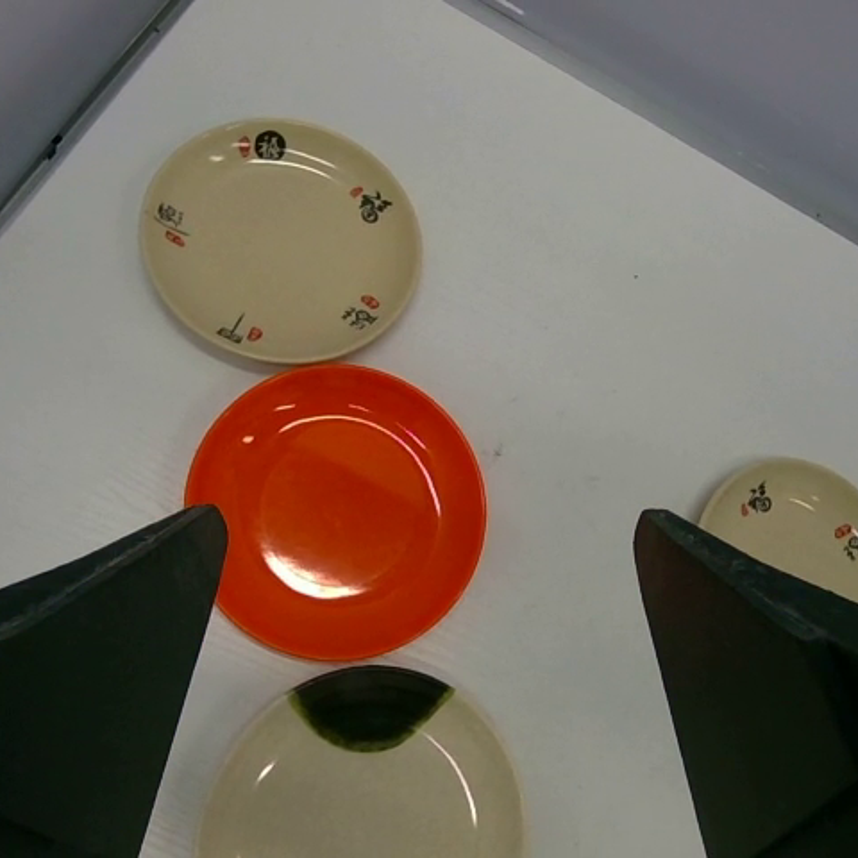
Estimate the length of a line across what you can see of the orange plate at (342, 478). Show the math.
Actual size: about 15.0 cm
Edge pixels: (296, 371), (385, 650)
Apparent size = sqrt((385 - 296)^2 + (650 - 371)^2) = 293 px
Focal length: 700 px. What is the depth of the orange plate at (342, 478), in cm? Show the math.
Depth = focal length * actual size / apparent size = 700 * 15.0 / 293 = 35.8 cm
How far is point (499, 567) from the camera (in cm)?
38.0
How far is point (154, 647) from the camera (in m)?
0.12
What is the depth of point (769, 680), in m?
0.09
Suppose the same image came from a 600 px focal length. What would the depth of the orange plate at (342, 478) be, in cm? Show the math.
Depth = focal length * actual size / apparent size = 600 * 15.0 / 293 = 30.7 cm
